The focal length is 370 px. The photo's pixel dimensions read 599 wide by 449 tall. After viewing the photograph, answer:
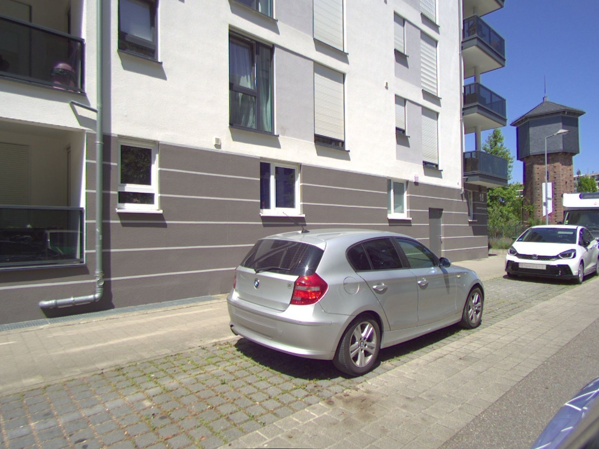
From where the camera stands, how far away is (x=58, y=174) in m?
7.59

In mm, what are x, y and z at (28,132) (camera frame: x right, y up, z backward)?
(-5385, 1765, -7065)

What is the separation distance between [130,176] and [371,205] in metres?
7.38

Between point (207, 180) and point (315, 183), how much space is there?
10.8 feet

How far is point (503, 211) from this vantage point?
1114 inches

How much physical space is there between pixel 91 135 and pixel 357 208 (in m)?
7.45

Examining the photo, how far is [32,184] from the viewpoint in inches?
287

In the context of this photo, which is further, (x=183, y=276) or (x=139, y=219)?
(x=183, y=276)

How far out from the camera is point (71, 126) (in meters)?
6.03

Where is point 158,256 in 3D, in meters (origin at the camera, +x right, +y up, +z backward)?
(-2.72, -0.59, -7.03)

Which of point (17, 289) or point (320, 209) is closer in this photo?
point (17, 289)

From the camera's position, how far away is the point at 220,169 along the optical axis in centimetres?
803

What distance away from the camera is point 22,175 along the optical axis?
724cm

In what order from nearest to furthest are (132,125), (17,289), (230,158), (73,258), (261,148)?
(17,289)
(73,258)
(132,125)
(230,158)
(261,148)

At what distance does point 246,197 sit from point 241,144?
1155 millimetres

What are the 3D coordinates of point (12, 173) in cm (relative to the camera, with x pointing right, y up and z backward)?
(-573, 99, -710)

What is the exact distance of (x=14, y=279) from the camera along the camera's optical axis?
215 inches

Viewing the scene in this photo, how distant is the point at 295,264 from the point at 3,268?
450 centimetres

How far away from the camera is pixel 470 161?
16.4 meters

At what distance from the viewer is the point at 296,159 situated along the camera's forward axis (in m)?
9.66

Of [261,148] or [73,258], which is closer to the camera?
[73,258]

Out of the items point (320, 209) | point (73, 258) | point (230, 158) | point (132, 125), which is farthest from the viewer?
point (320, 209)

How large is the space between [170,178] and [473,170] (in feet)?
45.0
